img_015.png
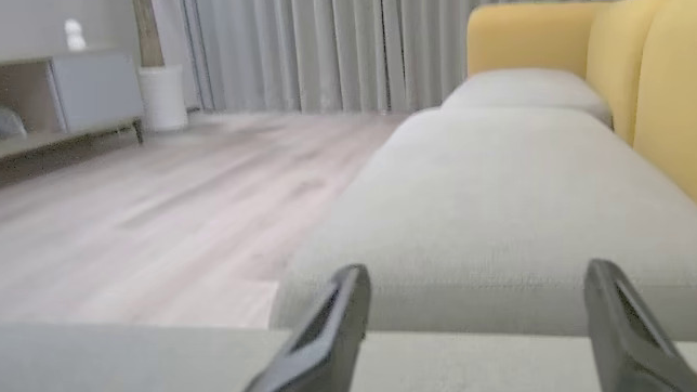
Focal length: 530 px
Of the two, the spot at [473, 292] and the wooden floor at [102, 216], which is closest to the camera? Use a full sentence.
Between the spot at [473, 292] and the wooden floor at [102, 216], the lens is nearest to the spot at [473, 292].
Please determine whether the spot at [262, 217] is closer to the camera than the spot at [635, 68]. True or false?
False
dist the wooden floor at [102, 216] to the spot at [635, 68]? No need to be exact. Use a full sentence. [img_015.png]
The wooden floor at [102, 216] and the spot at [635, 68] sit about 1.8 m from each other.
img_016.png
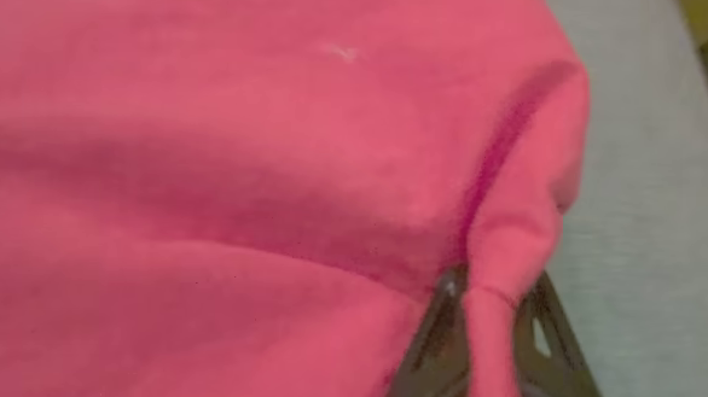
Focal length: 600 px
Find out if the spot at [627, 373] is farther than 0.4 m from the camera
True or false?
False
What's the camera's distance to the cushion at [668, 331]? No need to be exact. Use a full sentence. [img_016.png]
The cushion at [668, 331] lies at roughly 0.2 m from the camera.
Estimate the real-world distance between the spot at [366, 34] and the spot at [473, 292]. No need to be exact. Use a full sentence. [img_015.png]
The Euclidean distance from the spot at [366, 34] to the spot at [473, 292] measures 3.4 m.
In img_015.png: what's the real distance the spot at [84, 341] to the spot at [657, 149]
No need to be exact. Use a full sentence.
Measured in 3D, the distance from the spot at [84, 341] to the spot at [657, 149] is 1.1 m.
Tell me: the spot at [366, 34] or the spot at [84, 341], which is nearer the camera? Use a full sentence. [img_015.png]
Between the spot at [366, 34] and the spot at [84, 341], the one that comes first in depth is the spot at [84, 341].
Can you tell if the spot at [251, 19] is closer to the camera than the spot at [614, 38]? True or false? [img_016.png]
True
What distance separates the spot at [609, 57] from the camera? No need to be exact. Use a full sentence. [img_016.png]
The spot at [609, 57] lies at roughly 0.2 m from the camera.
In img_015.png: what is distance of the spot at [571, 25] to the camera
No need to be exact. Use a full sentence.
Along the camera's viewing axis, the spot at [571, 25] is 2.5 m out.
